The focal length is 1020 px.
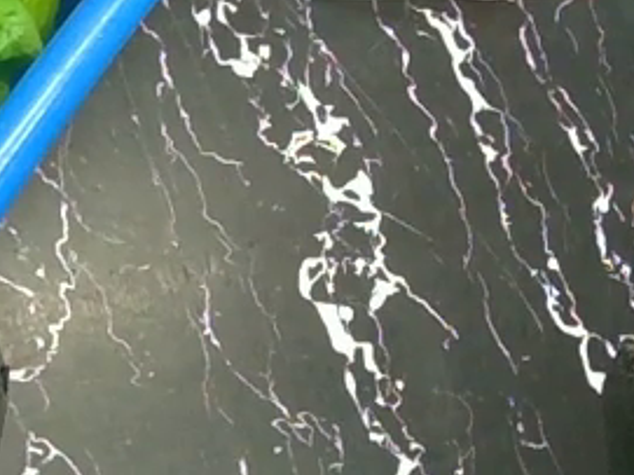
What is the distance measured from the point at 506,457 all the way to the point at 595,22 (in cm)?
27.5

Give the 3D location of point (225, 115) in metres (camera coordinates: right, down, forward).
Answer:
(-0.043, -0.057, 0.476)

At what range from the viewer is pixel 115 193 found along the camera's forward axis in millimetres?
440

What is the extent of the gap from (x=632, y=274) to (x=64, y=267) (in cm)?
32.4

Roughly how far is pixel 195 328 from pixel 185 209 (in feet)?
0.178

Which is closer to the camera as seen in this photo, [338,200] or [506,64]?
[338,200]

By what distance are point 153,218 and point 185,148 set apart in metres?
0.038

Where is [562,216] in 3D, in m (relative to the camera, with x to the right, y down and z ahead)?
(0.136, -0.012, 0.562)

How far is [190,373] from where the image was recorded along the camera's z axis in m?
0.436

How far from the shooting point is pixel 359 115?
51.3cm

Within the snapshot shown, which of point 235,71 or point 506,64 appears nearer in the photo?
point 235,71

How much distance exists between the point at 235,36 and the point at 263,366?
0.160 metres

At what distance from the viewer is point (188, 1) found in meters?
0.482

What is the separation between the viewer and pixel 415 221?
0.512 m

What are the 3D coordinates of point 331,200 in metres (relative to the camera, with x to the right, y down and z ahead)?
(0.007, -0.018, 0.492)

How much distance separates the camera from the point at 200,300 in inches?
17.59

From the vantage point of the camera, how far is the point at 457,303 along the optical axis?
0.512 m

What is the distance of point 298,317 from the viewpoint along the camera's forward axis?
18.38 inches

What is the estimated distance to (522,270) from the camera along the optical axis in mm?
538

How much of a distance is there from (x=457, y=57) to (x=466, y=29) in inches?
0.82
